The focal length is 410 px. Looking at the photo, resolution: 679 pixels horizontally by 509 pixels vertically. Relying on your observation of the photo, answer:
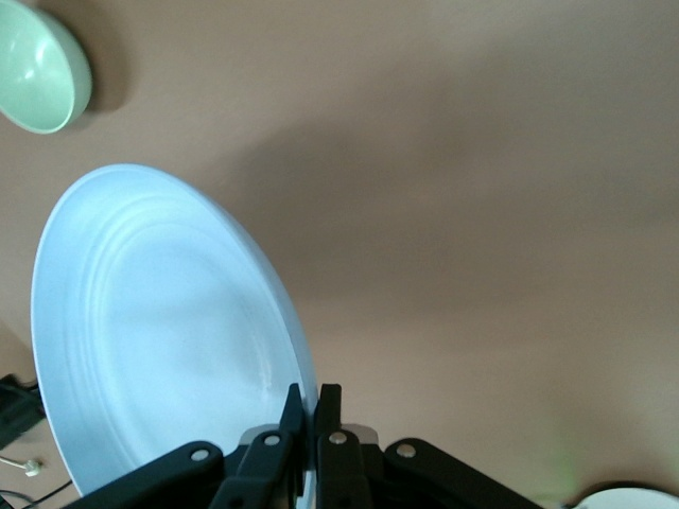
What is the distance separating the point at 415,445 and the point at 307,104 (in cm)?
39.2

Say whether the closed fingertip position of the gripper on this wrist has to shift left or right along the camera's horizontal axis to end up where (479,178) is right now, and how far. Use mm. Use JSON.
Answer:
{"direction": "right", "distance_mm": 151}

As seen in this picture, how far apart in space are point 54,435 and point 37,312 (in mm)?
73

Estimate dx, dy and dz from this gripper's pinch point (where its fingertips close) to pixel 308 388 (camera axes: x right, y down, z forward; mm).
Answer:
(-1, -13, -19)

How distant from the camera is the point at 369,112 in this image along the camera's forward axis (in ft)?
1.379

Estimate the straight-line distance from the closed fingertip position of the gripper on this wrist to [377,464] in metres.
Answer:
0.056

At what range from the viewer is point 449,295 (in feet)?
1.620

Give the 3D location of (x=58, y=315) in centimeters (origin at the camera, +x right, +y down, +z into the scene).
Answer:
(-16.4, 3.4, 23.5)

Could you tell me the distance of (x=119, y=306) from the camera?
0.234m

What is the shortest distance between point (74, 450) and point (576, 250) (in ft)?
1.506

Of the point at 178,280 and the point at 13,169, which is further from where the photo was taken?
the point at 13,169

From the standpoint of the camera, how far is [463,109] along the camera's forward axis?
15.52 inches

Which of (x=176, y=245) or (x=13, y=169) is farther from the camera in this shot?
(x=13, y=169)

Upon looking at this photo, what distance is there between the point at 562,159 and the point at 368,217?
0.206 m

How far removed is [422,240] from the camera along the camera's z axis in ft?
1.543

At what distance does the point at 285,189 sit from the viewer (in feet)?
1.603

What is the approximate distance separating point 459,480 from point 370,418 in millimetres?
568

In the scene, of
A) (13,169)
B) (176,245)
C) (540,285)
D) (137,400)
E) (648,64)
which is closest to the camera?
(176,245)

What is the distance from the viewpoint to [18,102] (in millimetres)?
488

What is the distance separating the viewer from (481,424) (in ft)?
1.882

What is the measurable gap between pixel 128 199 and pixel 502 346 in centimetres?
45.4

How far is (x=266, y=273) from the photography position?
0.518ft

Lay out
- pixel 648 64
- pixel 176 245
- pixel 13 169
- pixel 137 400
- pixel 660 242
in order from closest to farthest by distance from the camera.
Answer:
pixel 176 245, pixel 137 400, pixel 648 64, pixel 660 242, pixel 13 169

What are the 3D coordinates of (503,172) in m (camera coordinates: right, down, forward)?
(0.161, -0.084, 0.410)

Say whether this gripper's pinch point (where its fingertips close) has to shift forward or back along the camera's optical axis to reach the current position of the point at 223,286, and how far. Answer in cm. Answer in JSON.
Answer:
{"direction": "forward", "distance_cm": 4.1}

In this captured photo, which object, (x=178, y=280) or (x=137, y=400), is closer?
(x=178, y=280)

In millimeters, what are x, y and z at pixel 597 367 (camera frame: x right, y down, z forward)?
(304, 132, 483)
